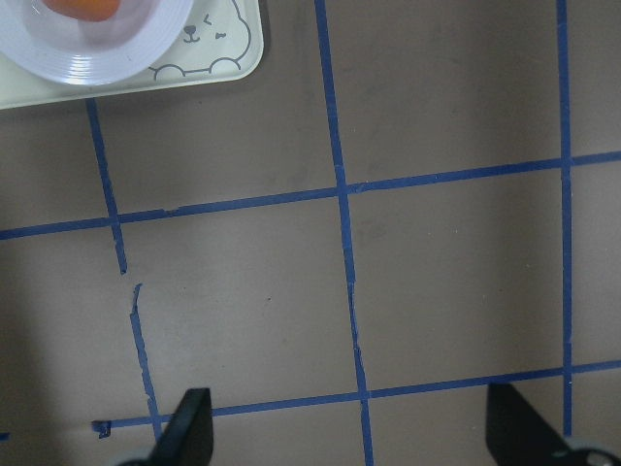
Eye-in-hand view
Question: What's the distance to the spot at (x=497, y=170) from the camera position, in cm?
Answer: 47.3

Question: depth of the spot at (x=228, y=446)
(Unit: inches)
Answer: 20.9

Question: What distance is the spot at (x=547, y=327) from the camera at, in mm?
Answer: 509

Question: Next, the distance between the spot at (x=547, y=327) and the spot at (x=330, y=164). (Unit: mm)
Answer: 309

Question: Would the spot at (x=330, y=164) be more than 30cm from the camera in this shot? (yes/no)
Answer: Yes.

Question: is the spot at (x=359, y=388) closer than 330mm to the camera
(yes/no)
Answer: No.

